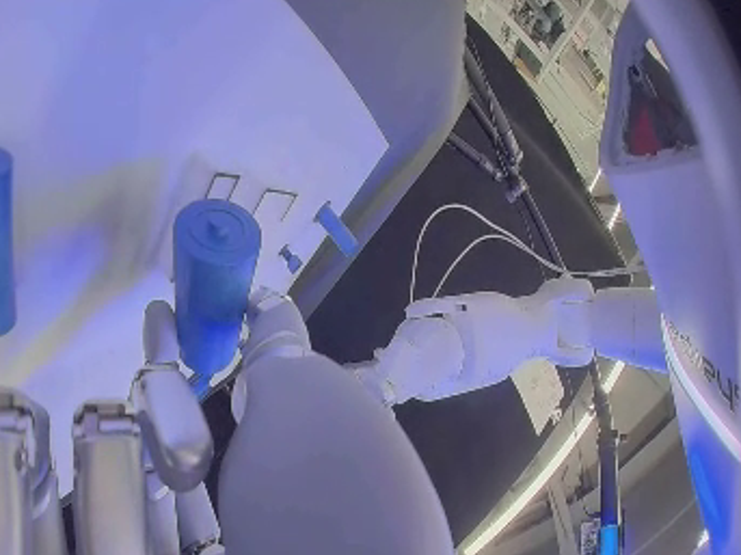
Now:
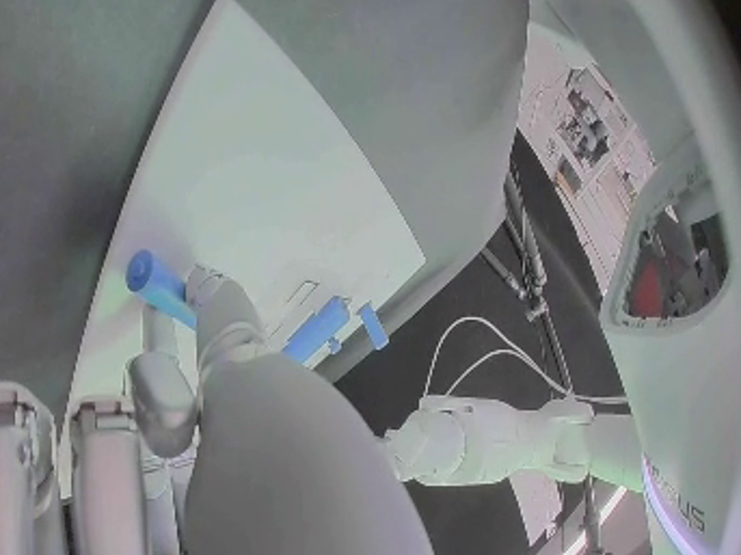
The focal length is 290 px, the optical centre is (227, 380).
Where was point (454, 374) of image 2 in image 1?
[440, 270]
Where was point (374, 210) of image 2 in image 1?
[301, 67]
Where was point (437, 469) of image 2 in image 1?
[434, 383]
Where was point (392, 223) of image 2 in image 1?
[332, 88]
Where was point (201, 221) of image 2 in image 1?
[13, 135]
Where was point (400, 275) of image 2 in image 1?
[361, 165]
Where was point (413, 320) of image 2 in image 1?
[387, 224]
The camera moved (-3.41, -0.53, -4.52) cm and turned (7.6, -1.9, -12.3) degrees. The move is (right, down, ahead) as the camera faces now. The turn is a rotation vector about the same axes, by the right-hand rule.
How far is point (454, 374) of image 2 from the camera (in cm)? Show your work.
Same point in image 1: (440, 270)
Lens distortion: too large to triangulate
Estimated depth ≈ 61.1 cm
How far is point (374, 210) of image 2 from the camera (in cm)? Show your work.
Same point in image 1: (301, 67)
Lens distortion: too large to triangulate
Estimated depth ≈ 16.3 cm
